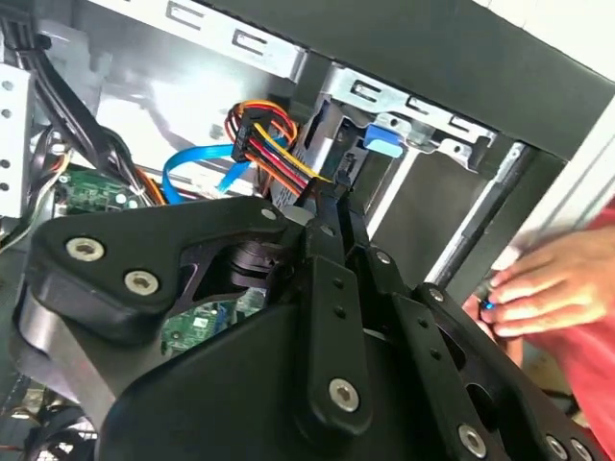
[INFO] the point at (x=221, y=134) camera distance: 0.32 m
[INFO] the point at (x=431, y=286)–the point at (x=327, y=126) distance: 0.10 m
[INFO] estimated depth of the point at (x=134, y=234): 0.08 m
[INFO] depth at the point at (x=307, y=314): 0.08 m
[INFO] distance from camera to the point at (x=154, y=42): 0.27 m
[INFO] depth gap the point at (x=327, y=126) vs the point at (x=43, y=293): 0.12 m
